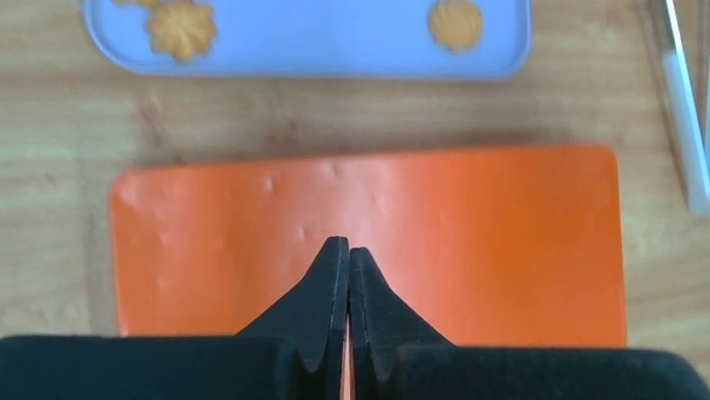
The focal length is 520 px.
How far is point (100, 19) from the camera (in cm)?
32.1
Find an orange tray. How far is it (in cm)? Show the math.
Location: (484, 224)
Edge pixels: (112, 246), (620, 246)
Size in the image = 620 - 112 = 508 px
Real size ≈ 31.5 cm
Distance from the camera = focal length * real size / size in the image = 520 * 31.5 / 508 = 32.2 cm
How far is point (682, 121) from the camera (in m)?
0.434
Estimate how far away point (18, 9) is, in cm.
30.9
